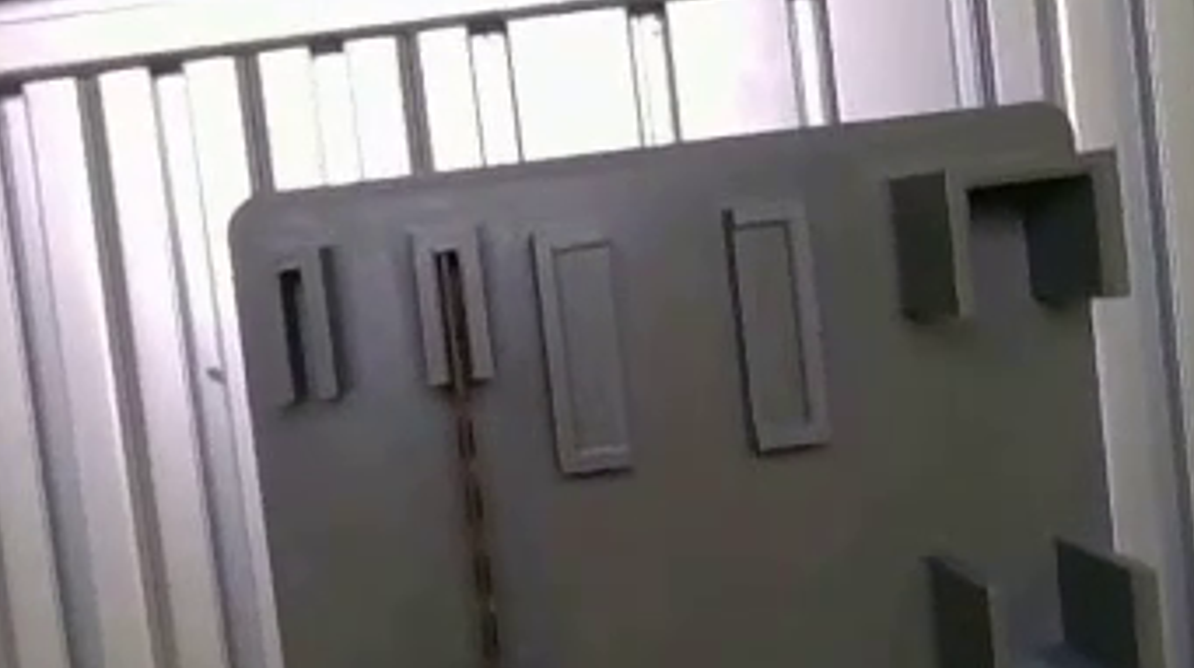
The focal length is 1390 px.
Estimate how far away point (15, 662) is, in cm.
34.7
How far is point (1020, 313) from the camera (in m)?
0.336
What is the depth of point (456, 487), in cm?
33.6
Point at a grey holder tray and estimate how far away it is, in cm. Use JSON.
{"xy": [786, 410], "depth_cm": 33.1}
